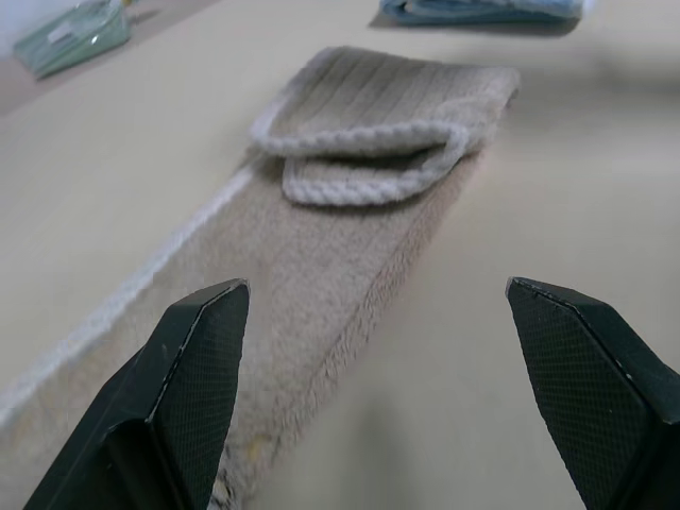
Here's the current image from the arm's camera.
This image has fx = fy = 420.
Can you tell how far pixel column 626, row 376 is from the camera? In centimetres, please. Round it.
6 cm from the camera.
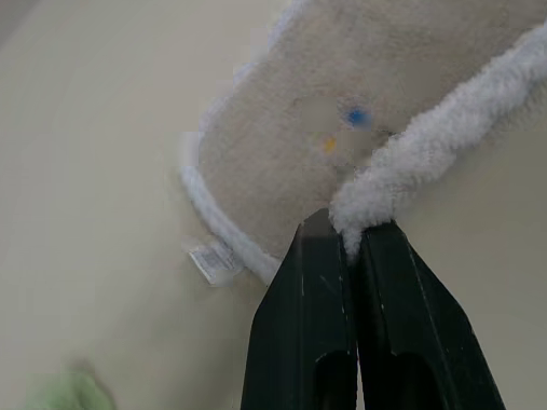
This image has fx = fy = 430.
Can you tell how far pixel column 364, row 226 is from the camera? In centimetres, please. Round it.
8 cm from the camera.
